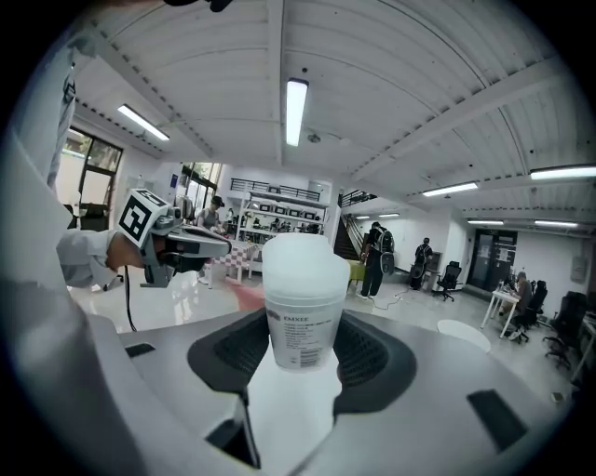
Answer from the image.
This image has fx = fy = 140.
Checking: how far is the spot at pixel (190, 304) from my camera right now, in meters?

Close to 1.638 meters.

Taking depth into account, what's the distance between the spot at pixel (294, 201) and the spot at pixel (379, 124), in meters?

Roughly 2.317 meters.

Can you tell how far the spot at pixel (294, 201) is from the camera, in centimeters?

It's 332.0 centimeters away.

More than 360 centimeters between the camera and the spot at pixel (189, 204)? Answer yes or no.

yes

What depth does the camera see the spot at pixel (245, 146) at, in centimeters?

It's about 289.5 centimeters away.

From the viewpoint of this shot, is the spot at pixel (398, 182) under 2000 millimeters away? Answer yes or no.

no

